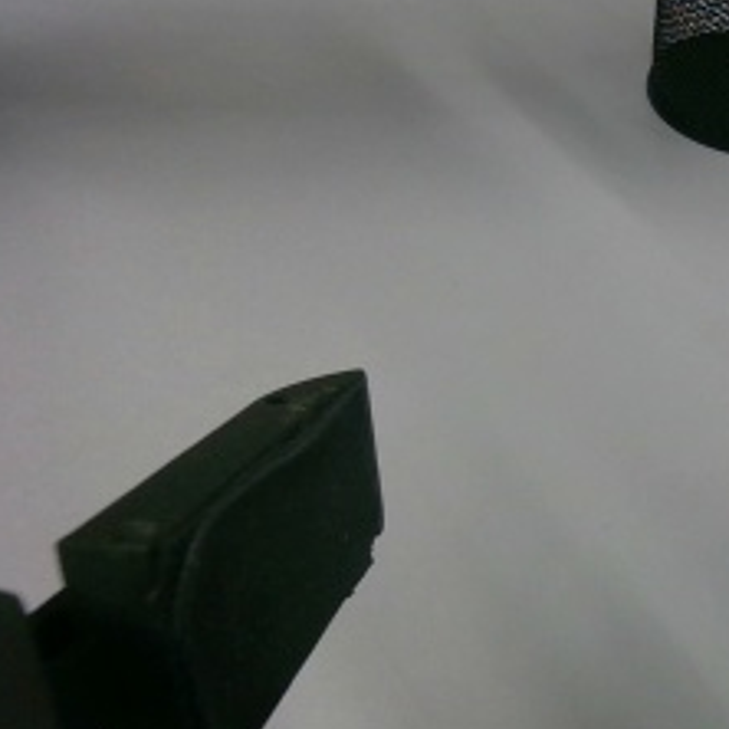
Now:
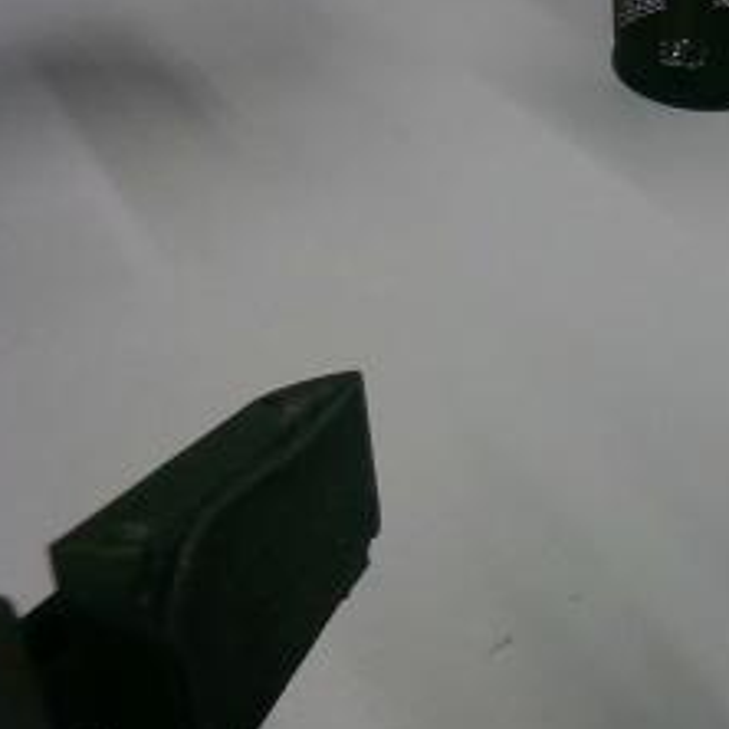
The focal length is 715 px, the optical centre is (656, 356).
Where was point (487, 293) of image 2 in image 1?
[487, 354]
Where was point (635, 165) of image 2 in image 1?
[665, 211]
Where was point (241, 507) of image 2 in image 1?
on the gripper
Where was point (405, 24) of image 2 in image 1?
[423, 18]
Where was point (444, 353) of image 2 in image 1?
[433, 424]
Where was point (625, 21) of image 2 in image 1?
[667, 40]
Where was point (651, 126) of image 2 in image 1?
[686, 165]
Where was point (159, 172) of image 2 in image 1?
[129, 167]
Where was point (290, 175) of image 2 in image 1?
[278, 185]
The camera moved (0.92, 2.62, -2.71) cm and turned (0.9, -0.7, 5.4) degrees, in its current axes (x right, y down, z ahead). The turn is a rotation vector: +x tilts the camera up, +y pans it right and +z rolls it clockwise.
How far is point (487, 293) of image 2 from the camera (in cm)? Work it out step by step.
Match in image 1: (487, 354)
Lens distortion: small
Without the rotation = (487, 354) rotated by (-0.9, 0.7, -5.4) degrees = (497, 381)
Parallax in y = 381 - 293 = 88 px
Pixels from centre = 381 - 356 = 25 px
Depth = (focal length × move down - pixels from centre × move ahead) / parallax = (715 × 2.62 - 25 × (-2.71)) / 88 = (1873.3 - (-67.75)) / 88 = 1941.05 / 88 = 22.1 cm
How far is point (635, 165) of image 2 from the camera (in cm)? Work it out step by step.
Match in image 1: (665, 211)
Lens distortion: small
Without the rotation = (665, 211) rotated by (-0.9, 0.7, -5.4) degrees = (661, 222)
Parallax in y = 222 - 165 = 57 px
Pixels from centre = 222 - 356 = -134 px
Depth = (focal length × move down - pixels from centre × move ahead) / parallax = (715 × 2.62 - (-134) × (-2.71)) / 57 = (1873.3 - 363.14) / 57 = 1510.16 / 57 = 26.5 cm
